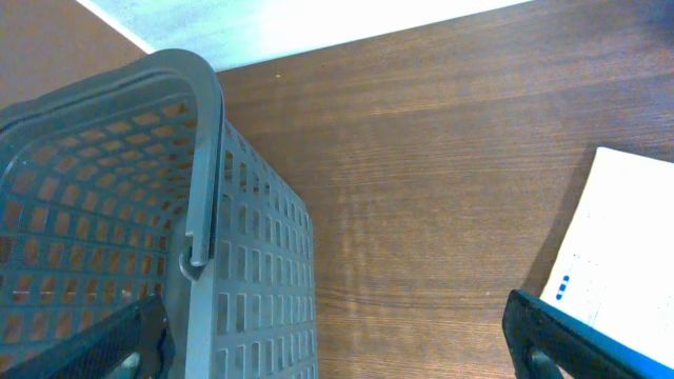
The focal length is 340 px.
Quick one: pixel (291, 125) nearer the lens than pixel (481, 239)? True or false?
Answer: False
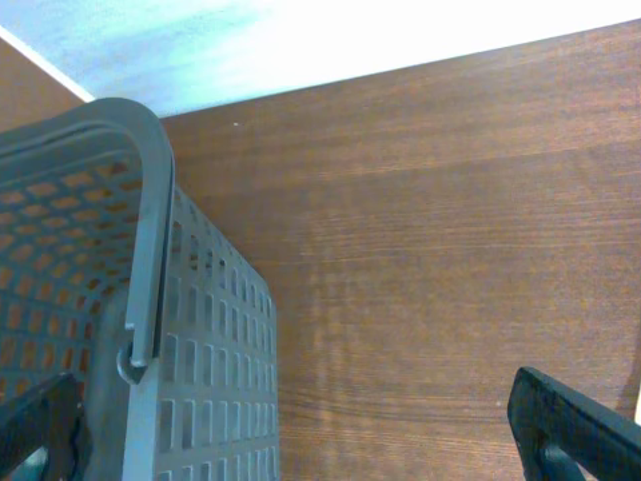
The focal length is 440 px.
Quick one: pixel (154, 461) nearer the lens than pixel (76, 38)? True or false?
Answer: True
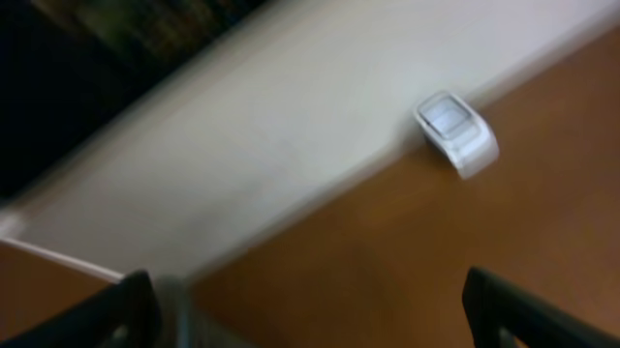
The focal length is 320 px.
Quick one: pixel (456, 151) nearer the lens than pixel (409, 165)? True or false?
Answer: True
